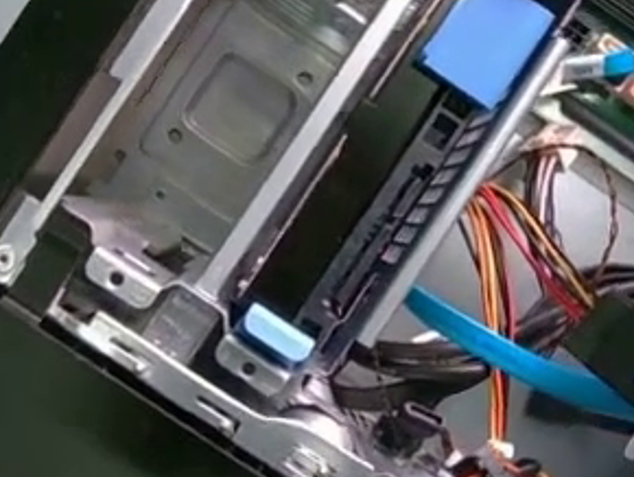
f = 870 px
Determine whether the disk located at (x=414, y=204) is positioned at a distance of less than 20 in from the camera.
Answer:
yes
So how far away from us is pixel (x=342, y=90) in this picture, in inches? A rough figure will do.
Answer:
It's about 8 in away.
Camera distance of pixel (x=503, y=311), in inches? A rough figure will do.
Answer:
I'd say 11 in.
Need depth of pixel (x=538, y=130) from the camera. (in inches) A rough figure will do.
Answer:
Estimated at 14 in.
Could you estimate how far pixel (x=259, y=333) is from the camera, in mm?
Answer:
I'd estimate 190 mm.
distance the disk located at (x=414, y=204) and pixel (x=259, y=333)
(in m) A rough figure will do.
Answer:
Close to 0.05 m.
